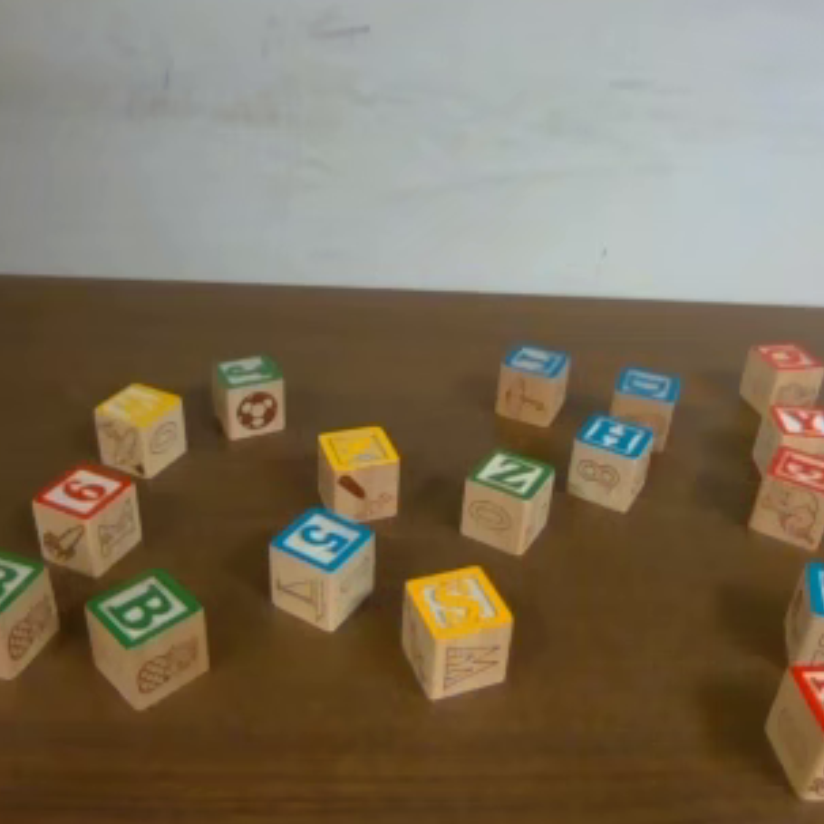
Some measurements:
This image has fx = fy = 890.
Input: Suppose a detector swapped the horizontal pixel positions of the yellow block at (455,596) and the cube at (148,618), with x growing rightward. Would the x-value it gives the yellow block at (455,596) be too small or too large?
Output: Too small
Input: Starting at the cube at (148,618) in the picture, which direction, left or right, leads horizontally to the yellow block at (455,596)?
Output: Right
